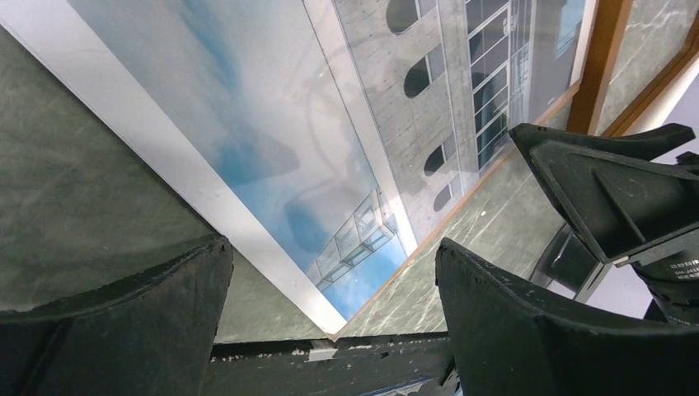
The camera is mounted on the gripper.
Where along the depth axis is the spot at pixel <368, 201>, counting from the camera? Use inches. Roughly 7.9 inches
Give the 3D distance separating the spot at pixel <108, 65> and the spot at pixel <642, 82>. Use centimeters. Roughly 58.5 centimeters
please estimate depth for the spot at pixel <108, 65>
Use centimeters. Roughly 9.9 centimeters
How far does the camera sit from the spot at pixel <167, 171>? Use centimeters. Roughly 12.4 centimeters
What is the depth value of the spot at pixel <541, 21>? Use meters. Roughly 0.225 meters
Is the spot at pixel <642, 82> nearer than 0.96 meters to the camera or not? Yes
